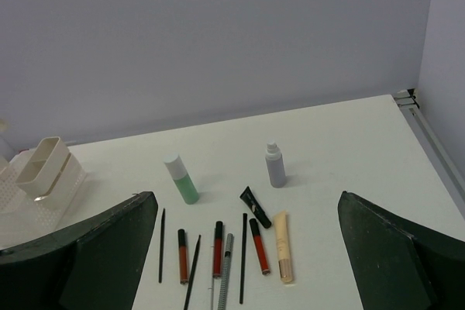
Query: From the camera's view, can you rule out the green bottle seen at <173, 160> being to the right of the black tube seen at <246, 197>?
Result: yes
Query: If I widen the canvas only on the side opposite where the grey bottle seen at <273, 153> lies relative to the gripper, do I extend the left or right edge?
Result: left
Query: If the gripper moved sideways into the tan tube seen at <280, 218>, which side of the gripper, right or left, would trail behind the contact, as the camera sees it?
Result: left
Query: To shift a zoomed-in viewing window from the green bottle seen at <173, 160> over to the grey bottle seen at <273, 153>, would the window move left or right?
Result: right
